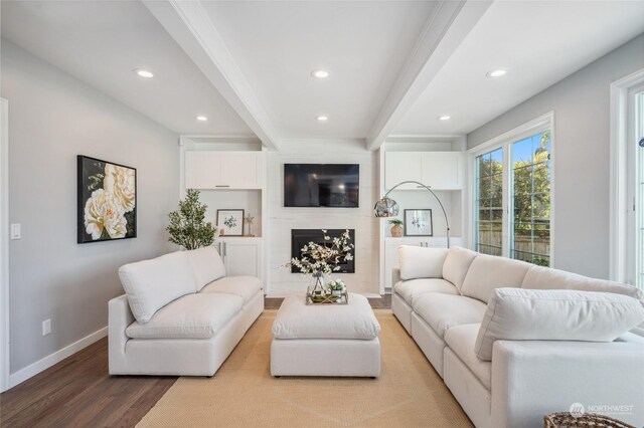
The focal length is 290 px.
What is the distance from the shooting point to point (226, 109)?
3.63 metres

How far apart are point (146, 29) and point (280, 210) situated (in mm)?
3197

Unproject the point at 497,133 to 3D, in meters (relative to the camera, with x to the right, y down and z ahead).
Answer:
(2.36, -1.09, 3.95)

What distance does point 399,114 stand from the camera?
3.15 m

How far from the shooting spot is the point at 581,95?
2.63m

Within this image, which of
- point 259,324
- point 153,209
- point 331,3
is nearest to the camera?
point 331,3

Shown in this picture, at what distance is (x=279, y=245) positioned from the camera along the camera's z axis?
4.92 metres

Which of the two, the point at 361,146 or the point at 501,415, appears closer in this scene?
the point at 501,415

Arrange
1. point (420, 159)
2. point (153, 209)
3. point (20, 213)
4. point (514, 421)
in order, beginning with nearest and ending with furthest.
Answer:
point (514, 421), point (20, 213), point (153, 209), point (420, 159)

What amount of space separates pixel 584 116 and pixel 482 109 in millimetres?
1182

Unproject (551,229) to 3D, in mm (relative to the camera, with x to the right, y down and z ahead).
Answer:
(2314, 157, 2963)

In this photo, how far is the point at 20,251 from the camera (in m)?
2.26

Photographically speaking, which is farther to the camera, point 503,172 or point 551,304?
point 503,172

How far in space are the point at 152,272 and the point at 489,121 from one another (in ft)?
14.7

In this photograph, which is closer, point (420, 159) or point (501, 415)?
point (501, 415)

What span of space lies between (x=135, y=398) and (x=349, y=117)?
3537 millimetres

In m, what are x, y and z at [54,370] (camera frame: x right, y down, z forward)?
(-2.19, 1.28, 2.41)

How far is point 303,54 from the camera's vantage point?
2.36 metres

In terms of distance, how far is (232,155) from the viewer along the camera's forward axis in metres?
4.76

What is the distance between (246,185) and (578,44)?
13.6 ft

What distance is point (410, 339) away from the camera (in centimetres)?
299

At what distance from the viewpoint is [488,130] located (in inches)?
164

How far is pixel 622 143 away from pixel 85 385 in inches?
178
